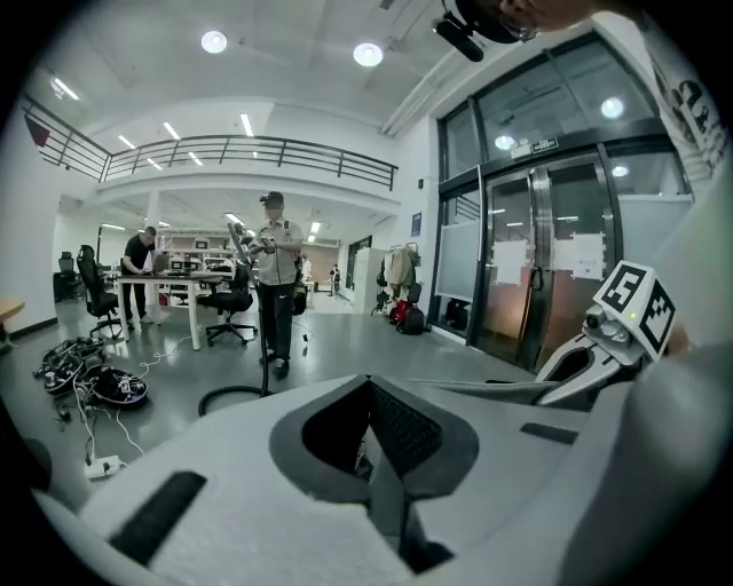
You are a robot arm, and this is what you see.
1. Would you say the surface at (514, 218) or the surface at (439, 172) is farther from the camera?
The surface at (439, 172) is more distant.
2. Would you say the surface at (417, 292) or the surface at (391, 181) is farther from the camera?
The surface at (391, 181) is more distant.
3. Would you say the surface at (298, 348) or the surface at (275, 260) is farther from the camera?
The surface at (298, 348) is more distant.
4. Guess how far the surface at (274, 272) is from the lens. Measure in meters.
1.4 metres.
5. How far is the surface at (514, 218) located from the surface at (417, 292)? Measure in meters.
They're about 1.8 metres apart.
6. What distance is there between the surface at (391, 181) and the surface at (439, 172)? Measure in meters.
Roughly 1.3 metres.
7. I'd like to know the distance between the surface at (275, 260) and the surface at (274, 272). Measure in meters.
I get 0.1 metres.
